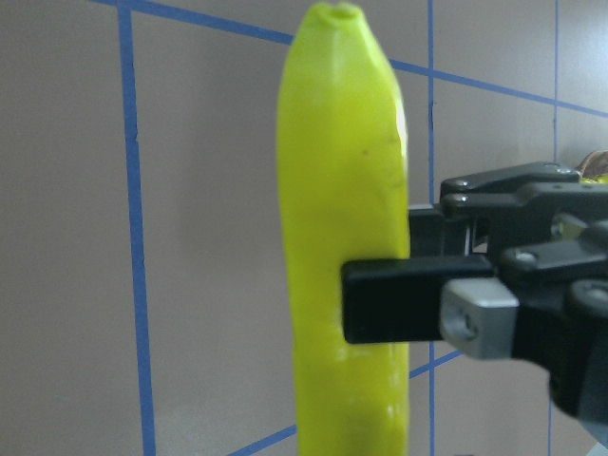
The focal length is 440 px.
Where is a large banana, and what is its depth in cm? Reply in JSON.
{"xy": [340, 135], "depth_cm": 11.8}
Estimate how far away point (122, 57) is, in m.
0.334
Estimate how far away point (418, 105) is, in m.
0.562
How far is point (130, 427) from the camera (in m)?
0.352
